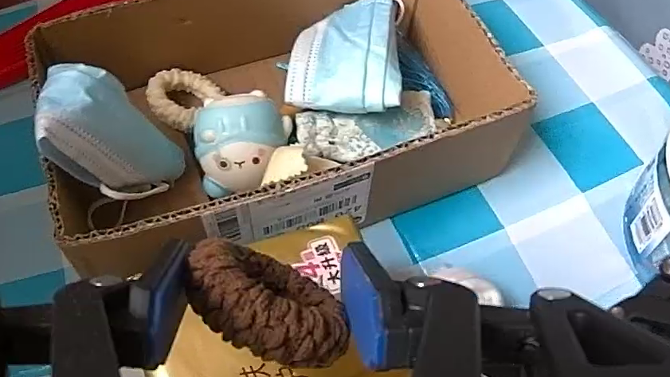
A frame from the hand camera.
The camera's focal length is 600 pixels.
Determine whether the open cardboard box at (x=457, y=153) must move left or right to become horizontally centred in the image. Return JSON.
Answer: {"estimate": "left"}
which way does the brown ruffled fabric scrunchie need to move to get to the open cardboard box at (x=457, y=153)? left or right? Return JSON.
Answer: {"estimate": "right"}
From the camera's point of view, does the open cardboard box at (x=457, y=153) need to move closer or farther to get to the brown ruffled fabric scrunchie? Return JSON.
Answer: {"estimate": "closer"}
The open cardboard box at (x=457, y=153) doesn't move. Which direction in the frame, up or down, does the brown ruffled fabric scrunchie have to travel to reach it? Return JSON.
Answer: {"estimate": "up"}
